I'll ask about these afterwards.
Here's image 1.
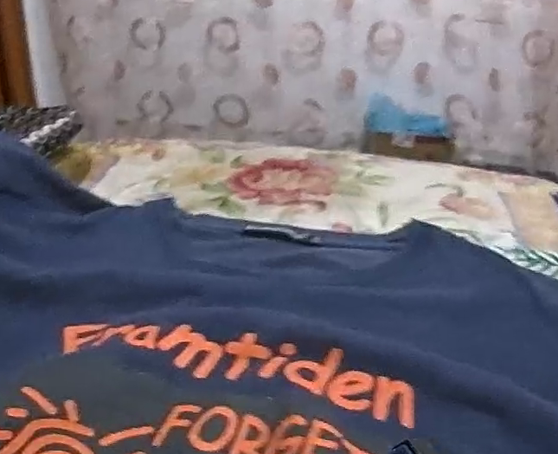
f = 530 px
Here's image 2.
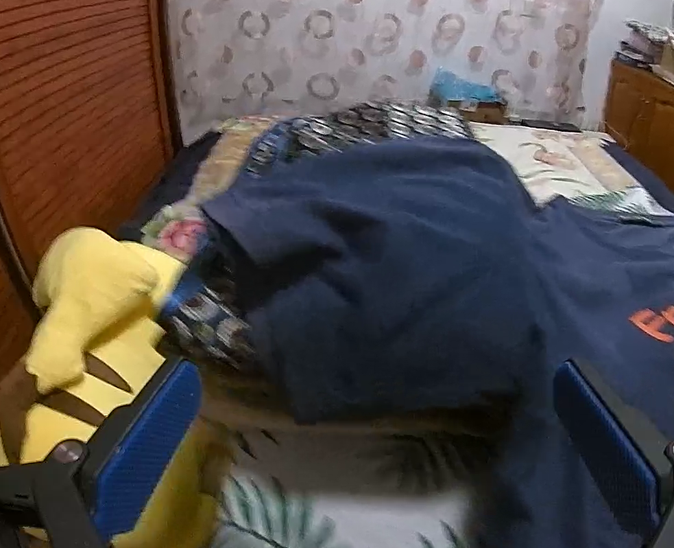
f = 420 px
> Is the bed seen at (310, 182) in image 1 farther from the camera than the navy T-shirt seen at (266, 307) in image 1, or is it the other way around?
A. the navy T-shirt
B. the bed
B
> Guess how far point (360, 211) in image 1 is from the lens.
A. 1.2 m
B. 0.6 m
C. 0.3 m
A
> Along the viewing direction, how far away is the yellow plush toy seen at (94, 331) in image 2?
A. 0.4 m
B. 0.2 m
A
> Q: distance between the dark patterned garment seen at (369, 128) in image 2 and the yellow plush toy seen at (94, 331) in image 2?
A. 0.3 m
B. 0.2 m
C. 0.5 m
A
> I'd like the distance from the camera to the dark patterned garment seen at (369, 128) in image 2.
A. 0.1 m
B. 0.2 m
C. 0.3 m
C
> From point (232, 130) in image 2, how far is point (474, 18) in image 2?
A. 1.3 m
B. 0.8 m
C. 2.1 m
A
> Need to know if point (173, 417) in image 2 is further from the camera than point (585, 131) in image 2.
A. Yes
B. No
B
